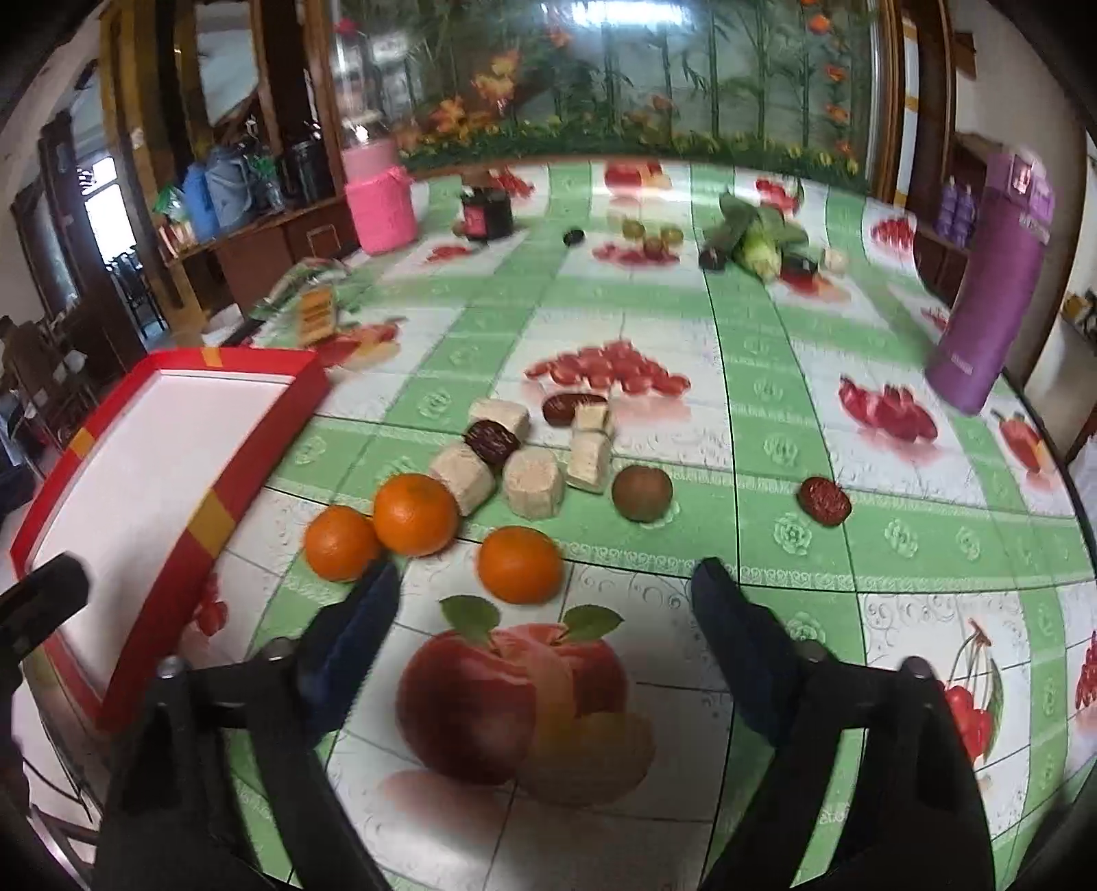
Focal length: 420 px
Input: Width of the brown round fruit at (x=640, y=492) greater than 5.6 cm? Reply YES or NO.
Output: NO
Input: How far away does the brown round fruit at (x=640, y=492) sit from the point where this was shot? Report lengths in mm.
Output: around 164 mm
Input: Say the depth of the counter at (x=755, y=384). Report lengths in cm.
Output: around 23.2 cm
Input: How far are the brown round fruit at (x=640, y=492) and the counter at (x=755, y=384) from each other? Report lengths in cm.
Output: around 12.7 cm
